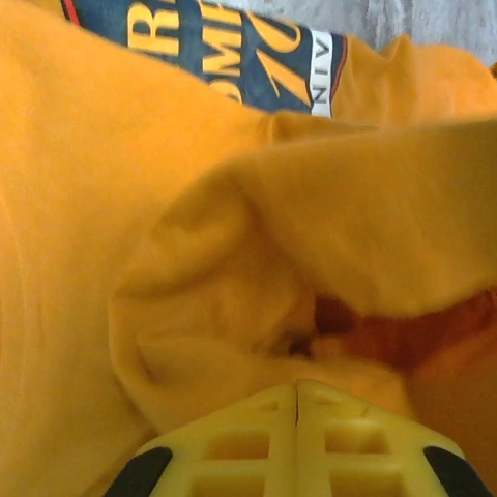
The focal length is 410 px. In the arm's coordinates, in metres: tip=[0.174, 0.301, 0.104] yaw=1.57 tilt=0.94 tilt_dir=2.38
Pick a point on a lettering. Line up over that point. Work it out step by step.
Lettering: at (168, 20)
Spot straight below the gripper: (192, 382)
Gap right in the image ~ -0.004 m
Gap up in the image ~ 0.141 m
Image right, in the arm's axes = (cos(yaw), sin(yaw)) = (cos(1.57), sin(1.57)) = (0.001, 1.000)
Image up, in the arm's axes = (-sin(yaw), cos(yaw)) = (-1.000, 0.001)
Move = gap right * image right + gap up * image up = -0.004 * (0.001, 1.000) + 0.141 * (-1.000, 0.001) = (-0.141, -0.004) m
New position = tip + move = (0.174, 0.301) + (-0.141, -0.004) = (0.033, 0.297) m
Length of the move = sqrt((-0.141)**2 + (-0.004)**2) = 0.141 m
Lined up before moving (within 0.02 m)? 0.141 >= 0.02, so no
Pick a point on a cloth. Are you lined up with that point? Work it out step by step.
Cloth: at (98, 183)
Spot straight below the gripper: (192, 382)
Gap right in the image ~ -0.025 m
Gap up in the image ~ 0.066 m
Image right, in the arm's axes = (cos(yaw), sin(yaw)) = (cos(1.57), sin(1.57)) = (0.001, 1.000)
Image up, in the arm's axes = (-sin(yaw), cos(yaw)) = (-1.000, 0.001)
Move = gap right * image right + gap up * image up = -0.025 * (0.001, 1.000) + 0.066 * (-1.000, 0.001) = (-0.066, -0.025) m
New position = tip + move = (0.174, 0.301) + (-0.066, -0.025) = (0.108, 0.276) m
Length of the move = sqrt((-0.066)**2 + (-0.025)**2) = 0.071 m
Lined up (within 0.02 m)? 0.071 >= 0.02, so no
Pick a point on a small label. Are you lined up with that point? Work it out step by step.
Small label: at (271, 64)
Spot straight below the gripper: (192, 382)
Gap right in the image ~ 0.053 m
Gap up in the image ~ 0.148 m
Image right, in the arm's axes = (cos(yaw), sin(yaw)) = (cos(1.57), sin(1.57)) = (0.001, 1.000)
Image up, in the arm's axes = (-sin(yaw), cos(yaw)) = (-1.000, 0.001)
Move = gap right * image right + gap up * image up = 0.053 * (0.001, 1.000) + 0.148 * (-1.000, 0.001) = (-0.148, 0.053) m
New position = tip + move = (0.174, 0.301) + (-0.148, 0.053) = (0.026, 0.354) m
Length of the move = sqrt((-0.148)**2 + 0.053**2) = 0.157 m
Lined up (within 0.02 m)? 0.157 >= 0.02, so no
